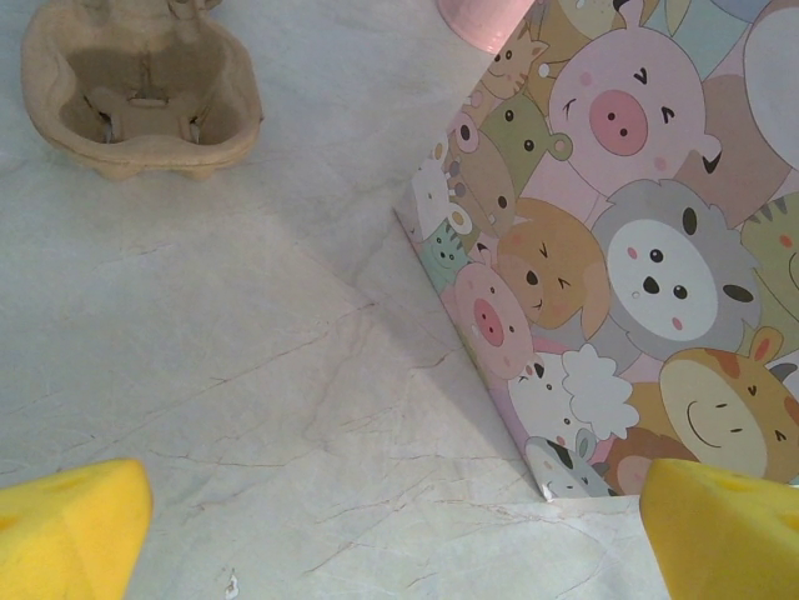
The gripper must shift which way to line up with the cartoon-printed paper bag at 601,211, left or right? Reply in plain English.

That's right.

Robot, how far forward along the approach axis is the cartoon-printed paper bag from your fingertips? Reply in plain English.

Approx. 13 cm.

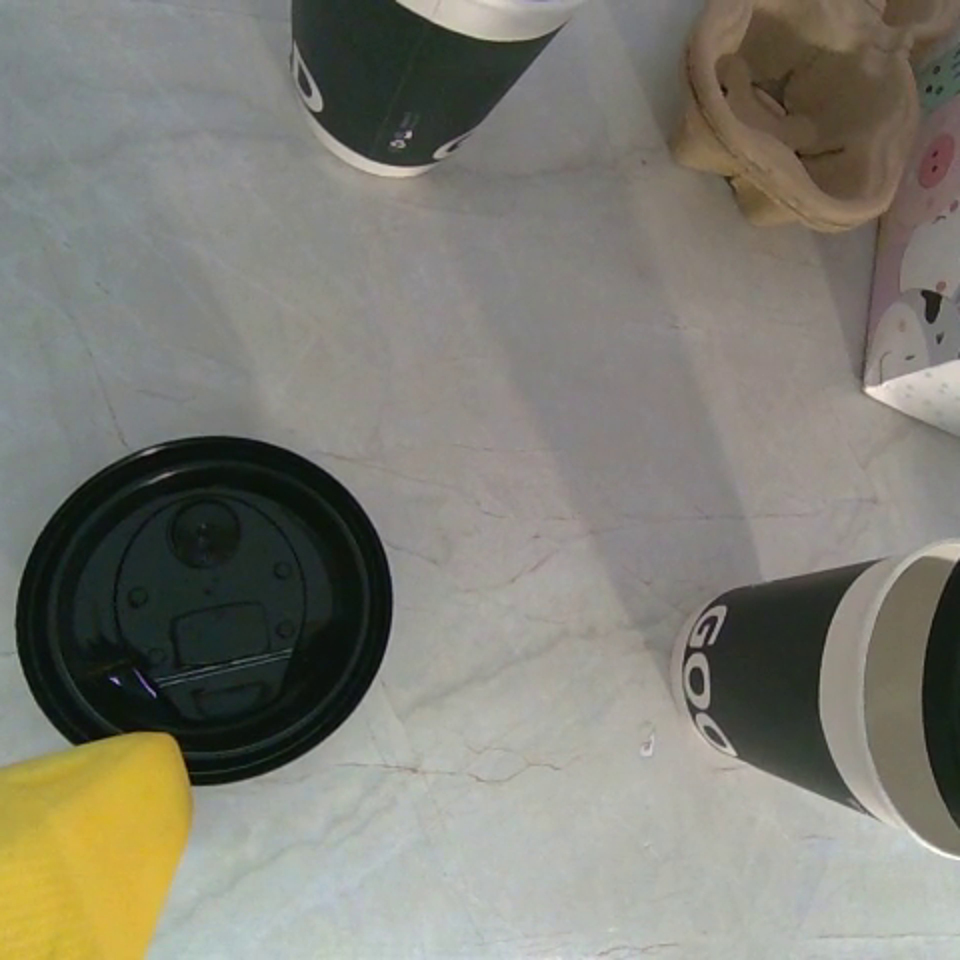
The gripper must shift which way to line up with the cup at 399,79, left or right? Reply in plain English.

That's left.

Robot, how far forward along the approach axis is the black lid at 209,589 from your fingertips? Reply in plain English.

Approx. 12 cm.

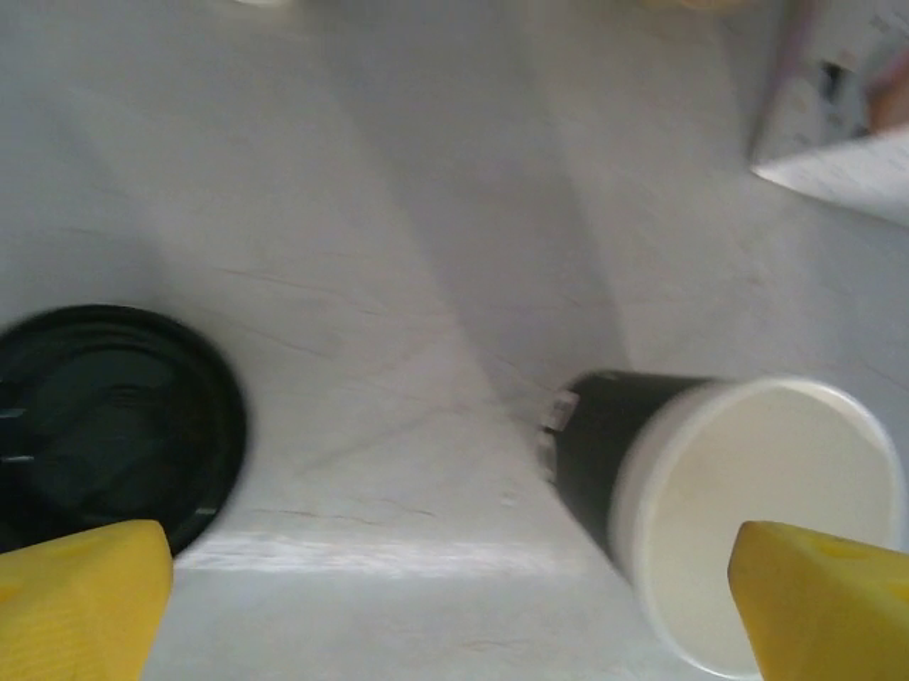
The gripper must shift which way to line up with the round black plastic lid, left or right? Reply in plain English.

That's left.

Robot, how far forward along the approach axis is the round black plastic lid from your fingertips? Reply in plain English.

Approx. 10 cm.

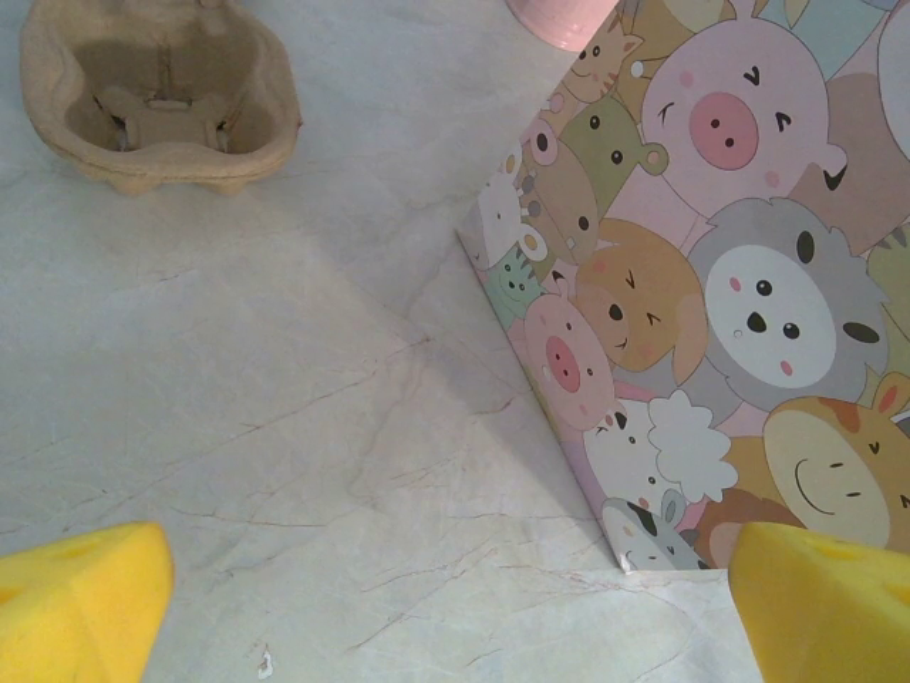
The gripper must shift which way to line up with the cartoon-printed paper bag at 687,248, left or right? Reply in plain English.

That's right.

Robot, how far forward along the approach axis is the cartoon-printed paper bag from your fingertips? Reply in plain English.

Approx. 13 cm.

